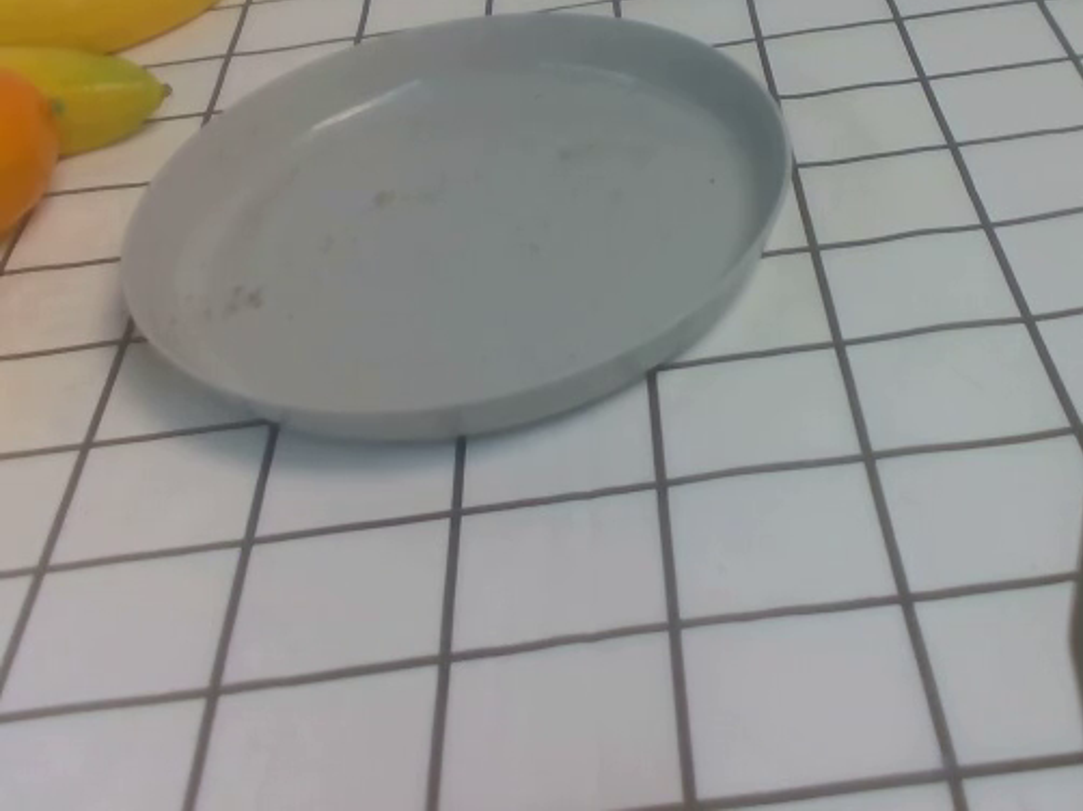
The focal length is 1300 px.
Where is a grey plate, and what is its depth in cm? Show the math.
Location: (454, 229)
Endpoints: (126, 291), (788, 167)
Apparent size = sqrt((788 - 126)**2 + (291 - 167)**2) = 674 px
Real size ~ 18.7 cm
Distance = focal length * real size / apparent size = 1300 * 18.7 / 674 = 36.1 cm
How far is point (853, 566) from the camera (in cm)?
28.3
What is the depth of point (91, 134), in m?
0.442
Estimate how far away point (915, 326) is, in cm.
33.9
